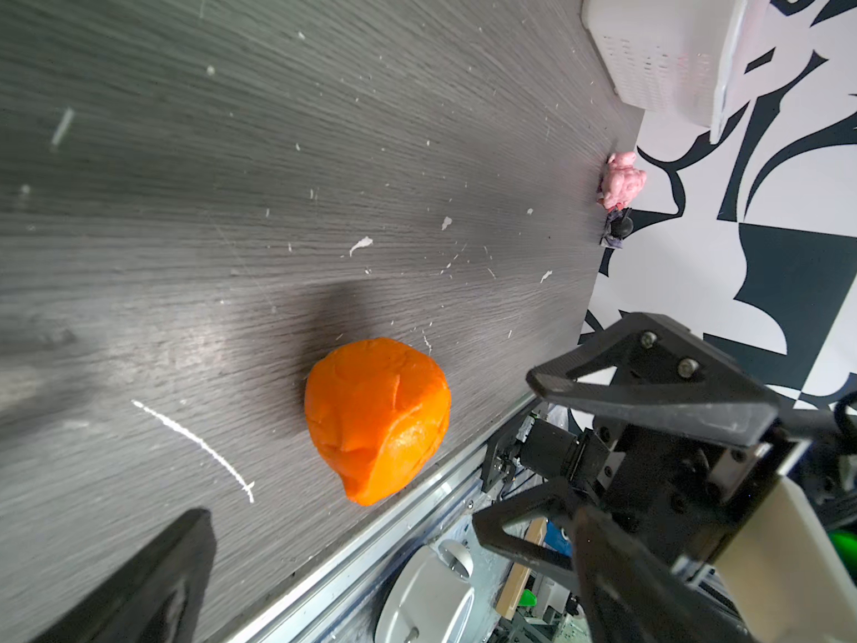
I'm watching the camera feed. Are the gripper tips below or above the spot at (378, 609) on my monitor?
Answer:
Above.
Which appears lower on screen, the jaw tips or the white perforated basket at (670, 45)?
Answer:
The jaw tips.
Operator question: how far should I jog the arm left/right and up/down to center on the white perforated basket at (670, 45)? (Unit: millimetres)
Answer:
Right 204 millimeters, up 132 millimeters.
